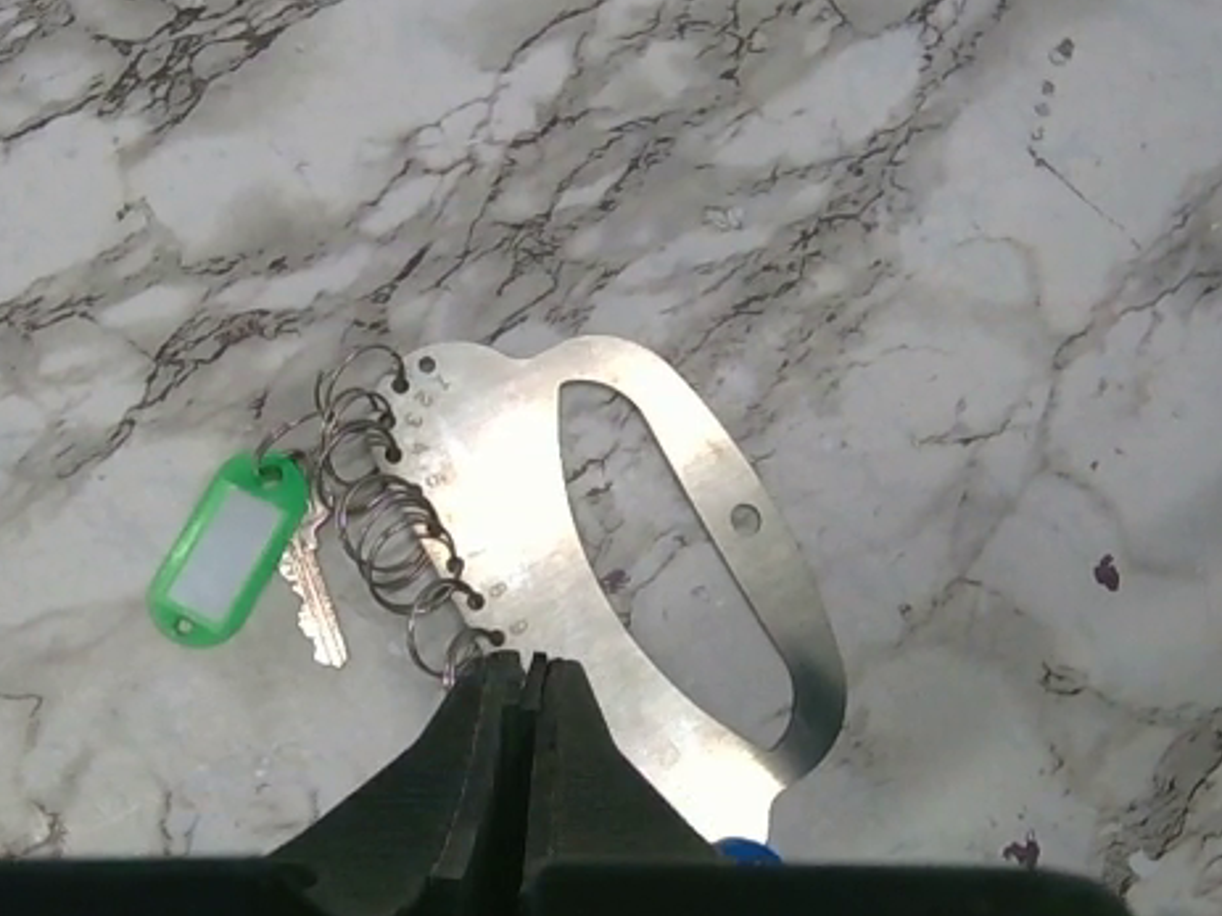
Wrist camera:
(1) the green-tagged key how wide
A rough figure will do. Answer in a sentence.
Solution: I'd say 2 cm.
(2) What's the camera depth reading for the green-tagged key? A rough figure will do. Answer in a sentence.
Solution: It's 24 cm away.
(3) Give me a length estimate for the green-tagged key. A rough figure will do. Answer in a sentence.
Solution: It's about 5 cm long.
